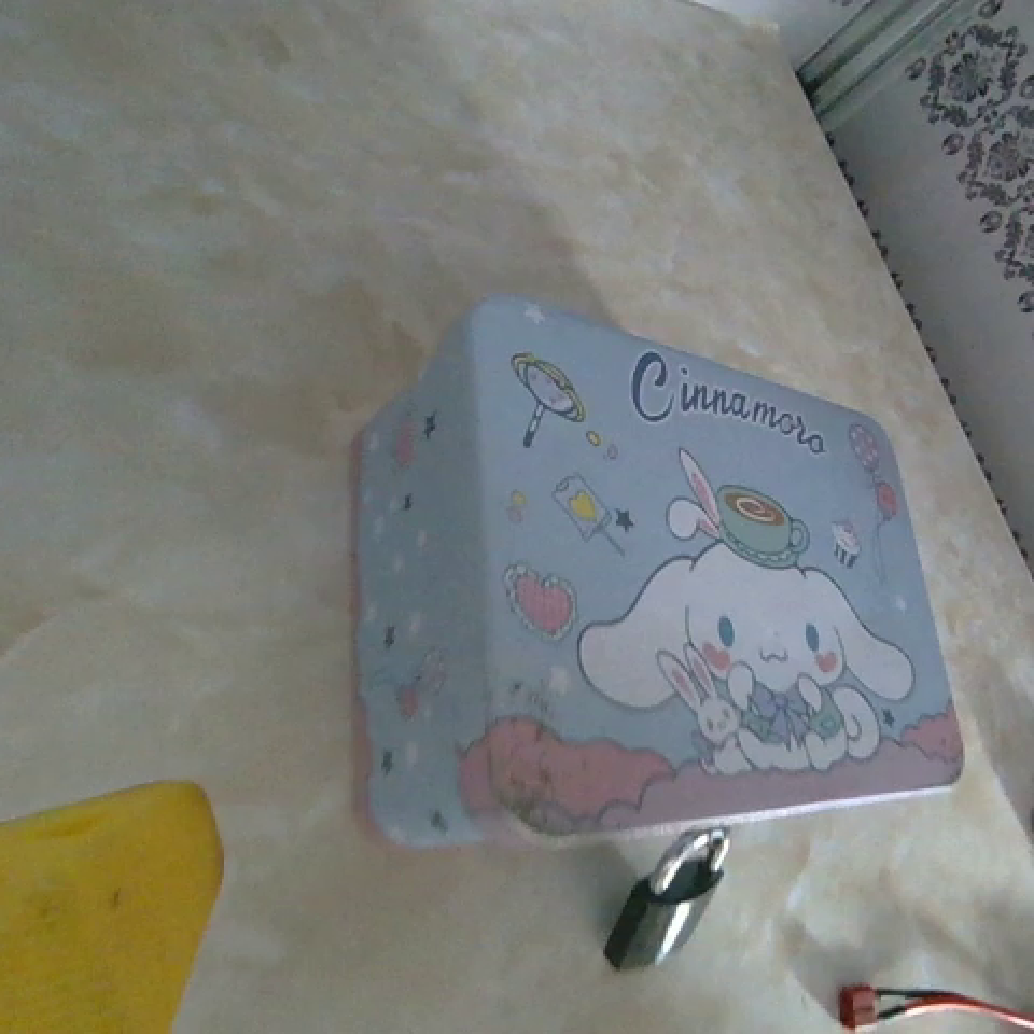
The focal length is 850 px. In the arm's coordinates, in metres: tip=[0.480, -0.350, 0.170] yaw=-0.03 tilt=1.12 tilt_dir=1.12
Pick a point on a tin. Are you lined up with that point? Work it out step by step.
Tin: pixel (606, 541)
Where the gripper would land, going straight down: (222, 909)
Offset right in the image ≈ 0.047 m
Offset up in the image ≈ 0.079 m
Image right, in the arm's axes = (cos(yaw), sin(yaw)) = (cos(-0.03), sin(-0.03)) = (1.000, -0.030)
Image up, in the arm's axes = (-sin(yaw), cos(yaw)) = (0.030, 1.000)
Move = offset right × image right + offset up × image up = 0.047 × (1.000, -0.030) + 0.079 × (0.030, 1.000) = (0.049, 0.078) m
Target = tip + move = (0.480, -0.350) + (0.049, 0.078) = (0.529, -0.272) m
Length of the move = √(0.049² + 0.078²) = 0.092 m
Lined up (within 0.02 m)? 0.092 ≥ 0.02, so no
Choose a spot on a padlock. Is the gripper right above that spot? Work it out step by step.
Padlock: pixel (668, 901)
Where the gripper would land, going straight down: (222, 909)
Offset right in the image ≈ 0.111 m
Offset up in the image ≈ 0.007 m
Image right, in the arm's axes = (cos(yaw), sin(yaw)) = (cos(-0.03), sin(-0.03)) = (1.000, -0.030)
Image up, in the arm's axes = (-sin(yaw), cos(yaw)) = (0.030, 1.000)
Move = offset right × image right + offset up × image up = 0.111 × (1.000, -0.030) + 0.007 × (0.030, 1.000) = (0.111, 0.004) m
Target = tip + move = (0.480, -0.350) + (0.111, 0.004) = (0.591, -0.346) m
Length of the move = √(0.111² + 0.004²) = 0.111 m
Lined up (within 0.02 m)? 0.111 ≥ 0.02, so no
